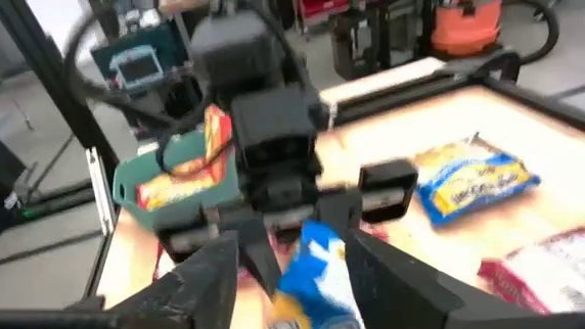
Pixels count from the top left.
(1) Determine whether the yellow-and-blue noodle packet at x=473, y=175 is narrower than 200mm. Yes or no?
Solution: yes
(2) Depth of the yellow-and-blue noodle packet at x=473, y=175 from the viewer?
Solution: roughly 409mm
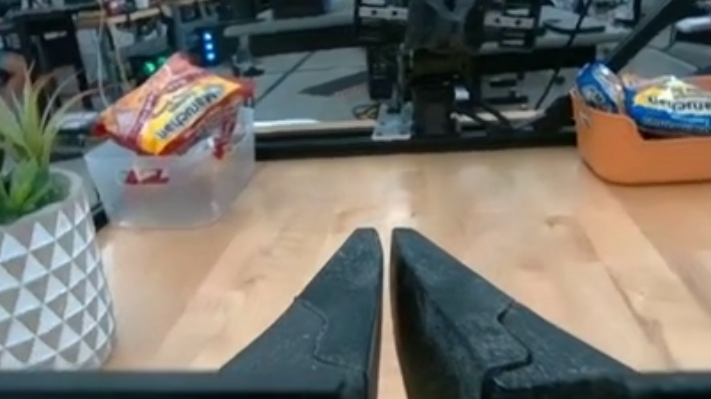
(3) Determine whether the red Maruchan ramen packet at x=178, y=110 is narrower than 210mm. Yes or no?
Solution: yes
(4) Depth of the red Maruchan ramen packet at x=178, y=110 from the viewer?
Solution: roughly 600mm
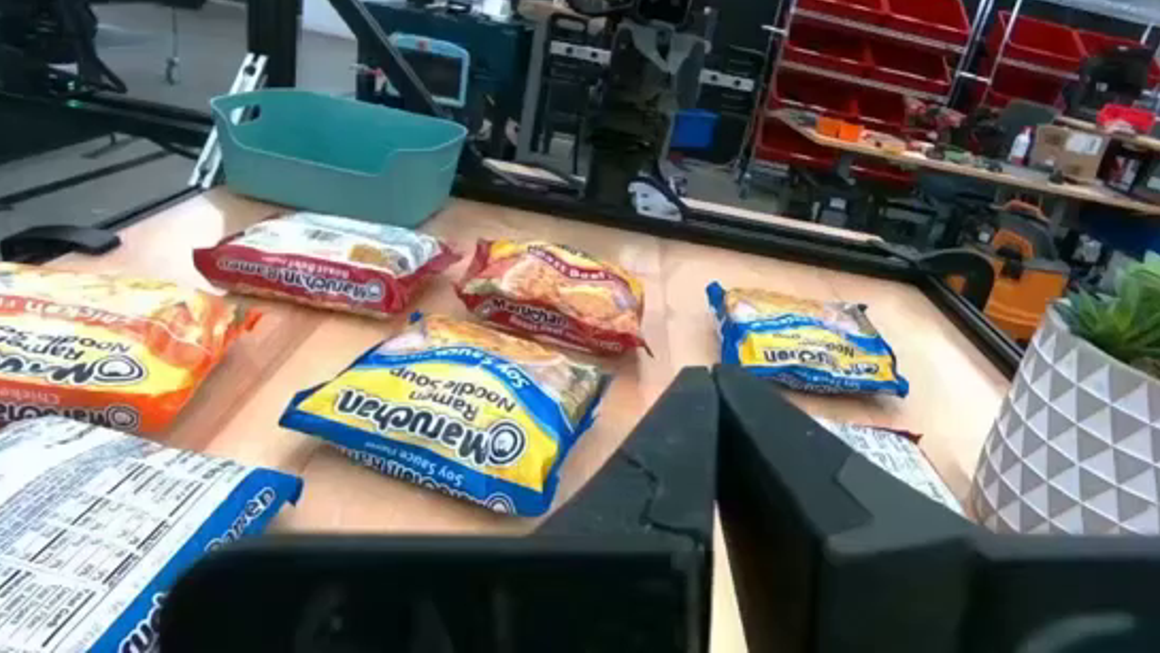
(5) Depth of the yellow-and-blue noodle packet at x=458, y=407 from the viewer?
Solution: roughly 334mm
